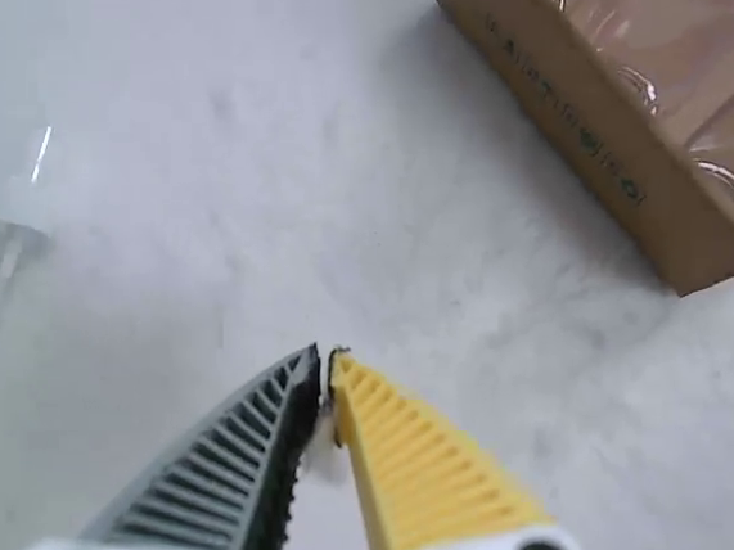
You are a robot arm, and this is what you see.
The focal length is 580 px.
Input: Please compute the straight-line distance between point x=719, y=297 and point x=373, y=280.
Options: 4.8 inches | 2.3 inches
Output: 4.8 inches
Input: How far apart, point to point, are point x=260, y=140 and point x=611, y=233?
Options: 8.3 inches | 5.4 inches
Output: 5.4 inches
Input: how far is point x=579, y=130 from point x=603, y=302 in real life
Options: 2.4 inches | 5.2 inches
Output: 2.4 inches
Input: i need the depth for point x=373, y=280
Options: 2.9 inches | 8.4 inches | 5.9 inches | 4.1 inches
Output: 8.4 inches
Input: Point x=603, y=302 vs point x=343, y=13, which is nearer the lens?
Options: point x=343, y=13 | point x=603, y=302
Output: point x=603, y=302
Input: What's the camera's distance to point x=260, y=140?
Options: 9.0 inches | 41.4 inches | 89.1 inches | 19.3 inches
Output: 9.0 inches
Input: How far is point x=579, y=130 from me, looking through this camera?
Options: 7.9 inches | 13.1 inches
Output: 7.9 inches
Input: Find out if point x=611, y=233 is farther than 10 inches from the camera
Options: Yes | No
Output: No
